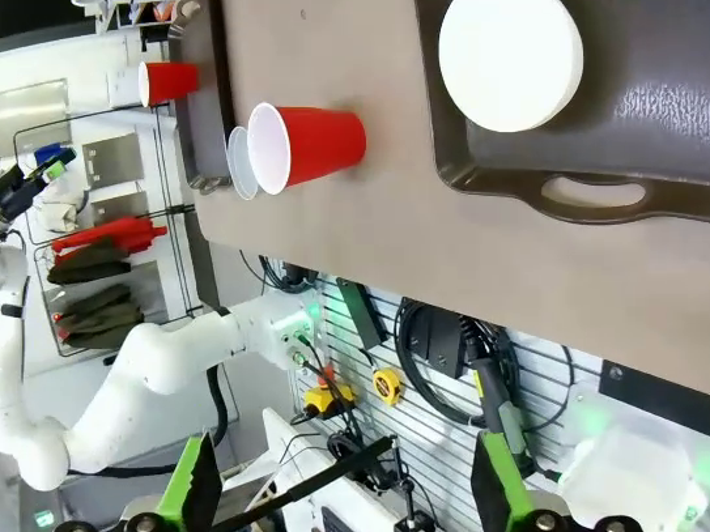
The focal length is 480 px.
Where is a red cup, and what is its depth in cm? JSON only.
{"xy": [298, 144], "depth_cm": 44.2}
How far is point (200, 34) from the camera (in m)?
0.79
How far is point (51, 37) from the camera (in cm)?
254.9
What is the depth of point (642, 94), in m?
0.24
